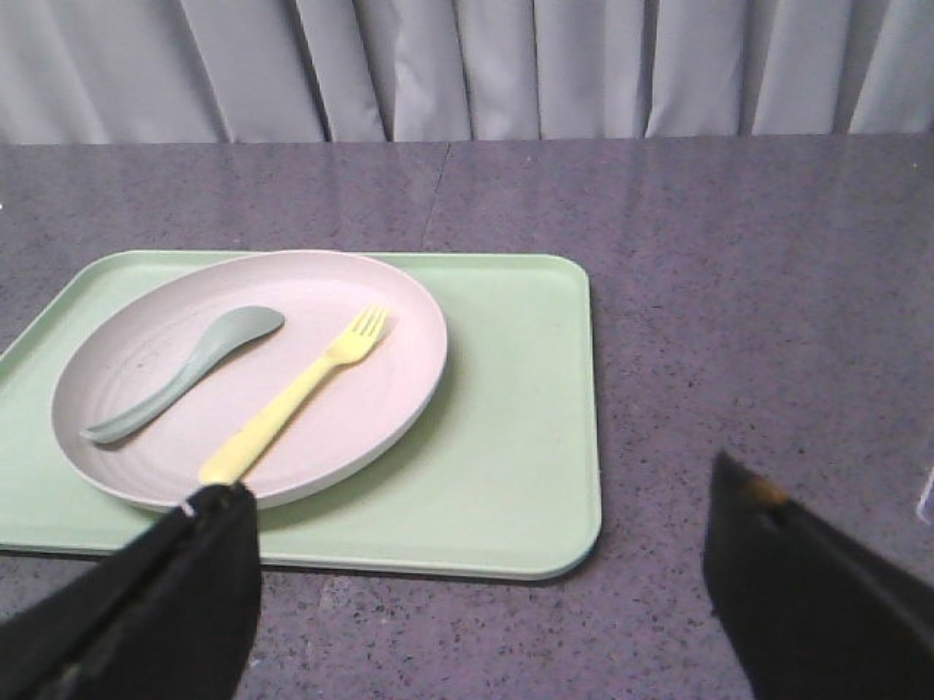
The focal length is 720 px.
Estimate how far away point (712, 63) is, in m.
0.683
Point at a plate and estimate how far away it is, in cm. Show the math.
Location: (368, 404)
Endpoints: (60, 446), (442, 319)
Apparent span = sqrt((442 - 60)**2 + (446 - 319)**2) = 403 px
Actual span ~ 21.9 cm
Distance = focal length * actual span / apparent span = 720 * 21.9 / 403 = 39.1 cm
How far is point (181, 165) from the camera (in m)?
0.727
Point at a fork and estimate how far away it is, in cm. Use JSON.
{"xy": [352, 346], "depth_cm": 46.3}
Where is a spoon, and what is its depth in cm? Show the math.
Location: (244, 324)
Endpoints: (89, 439), (269, 307)
Apparent span = sqrt((269 - 89)**2 + (439 - 307)**2) = 223 px
Actual span ~ 14.0 cm
Distance = focal length * actual span / apparent span = 720 * 14.0 / 223 = 45.2 cm
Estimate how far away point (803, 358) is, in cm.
44.1
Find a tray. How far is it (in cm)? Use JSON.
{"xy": [488, 492], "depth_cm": 37.0}
